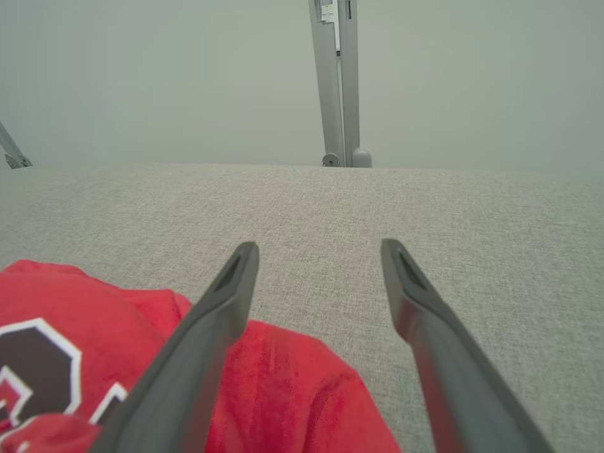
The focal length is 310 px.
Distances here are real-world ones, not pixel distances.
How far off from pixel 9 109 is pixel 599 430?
1257mm

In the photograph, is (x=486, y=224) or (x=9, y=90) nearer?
(x=486, y=224)

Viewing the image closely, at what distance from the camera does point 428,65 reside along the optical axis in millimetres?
498

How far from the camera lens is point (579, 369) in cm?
13.6

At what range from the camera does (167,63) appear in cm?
62.6

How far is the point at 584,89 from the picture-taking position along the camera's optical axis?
448mm

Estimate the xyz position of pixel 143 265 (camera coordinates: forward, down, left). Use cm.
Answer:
(23.3, 2.9, 11.8)

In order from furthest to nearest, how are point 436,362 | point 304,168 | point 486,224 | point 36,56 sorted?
point 36,56
point 304,168
point 486,224
point 436,362

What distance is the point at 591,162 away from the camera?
1.660 ft

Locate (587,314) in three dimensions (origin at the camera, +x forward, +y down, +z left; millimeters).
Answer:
(156, 46, -150)

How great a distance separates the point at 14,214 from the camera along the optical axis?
0.337 metres

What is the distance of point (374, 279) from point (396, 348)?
0.152ft

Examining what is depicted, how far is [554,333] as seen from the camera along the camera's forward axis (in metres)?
0.151

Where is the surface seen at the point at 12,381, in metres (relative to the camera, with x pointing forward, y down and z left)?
(0.101, 0.052, 0.096)

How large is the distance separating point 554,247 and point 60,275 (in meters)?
0.276

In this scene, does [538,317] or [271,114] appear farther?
[271,114]

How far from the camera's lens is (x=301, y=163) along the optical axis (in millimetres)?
679

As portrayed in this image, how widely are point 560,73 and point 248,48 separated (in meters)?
0.508

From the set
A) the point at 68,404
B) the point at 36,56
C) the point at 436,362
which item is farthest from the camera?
the point at 36,56

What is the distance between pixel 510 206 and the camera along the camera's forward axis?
23.8cm

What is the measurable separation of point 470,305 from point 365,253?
7.0 centimetres

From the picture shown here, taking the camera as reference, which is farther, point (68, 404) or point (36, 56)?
point (36, 56)

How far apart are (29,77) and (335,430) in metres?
1.045
